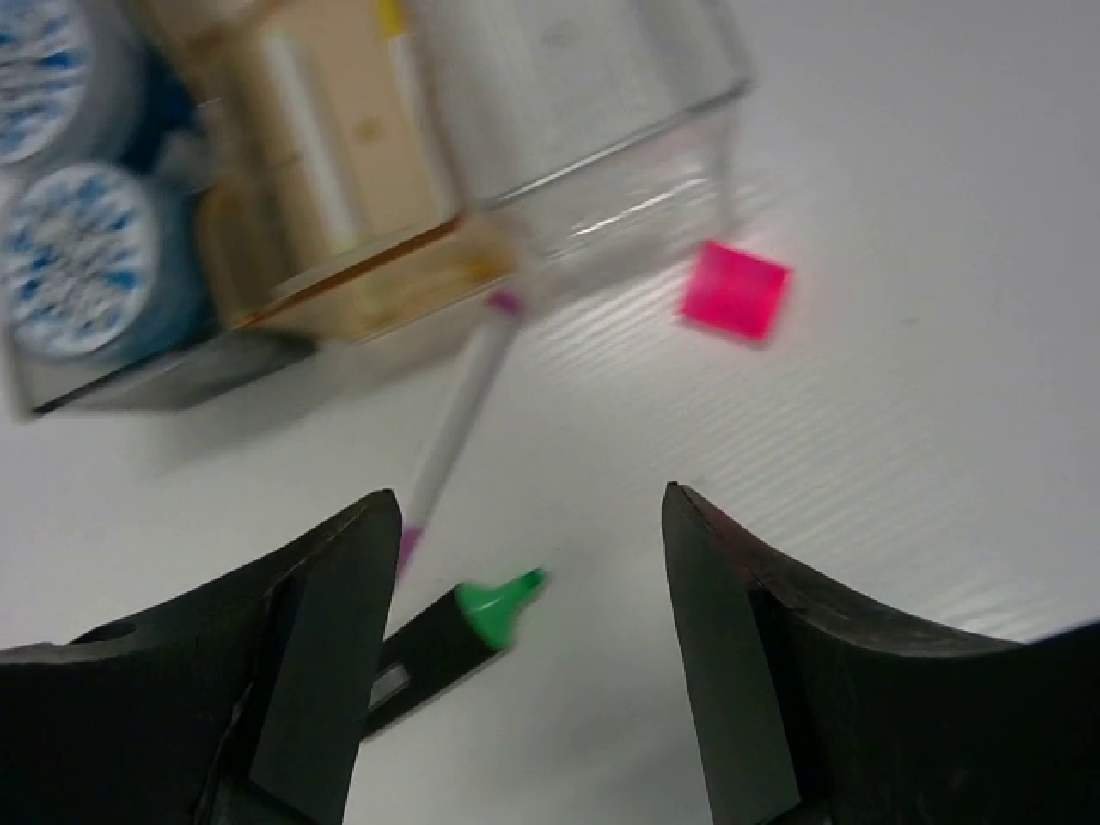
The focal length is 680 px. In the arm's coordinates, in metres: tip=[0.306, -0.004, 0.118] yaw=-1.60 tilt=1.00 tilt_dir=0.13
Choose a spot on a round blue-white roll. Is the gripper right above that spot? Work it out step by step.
Round blue-white roll: at (105, 284)
Going straight down, the gripper lands at: (605, 498)
Error right in the image ≈ -0.136 m
Error up in the image ≈ 0.067 m
Image right, in the arm's axes = (cos(yaw), sin(yaw)) = (cos(-1.60), sin(-1.60)) = (-0.029, -1.000)
Image up, in the arm's axes = (-sin(yaw), cos(yaw)) = (1.000, -0.029)
Move = error right · image right + error up · image up = -0.136 · (-0.029, -1.000) + 0.067 · (1.000, -0.029) = (0.071, 0.134) m
Target = tip + move = (0.306, -0.004) + (0.071, 0.134) = (0.377, 0.130) m
Distance to move = √(0.071² + 0.134²) = 0.152 m
Lined up (within 0.02 m)? 0.152 ≥ 0.02, so no
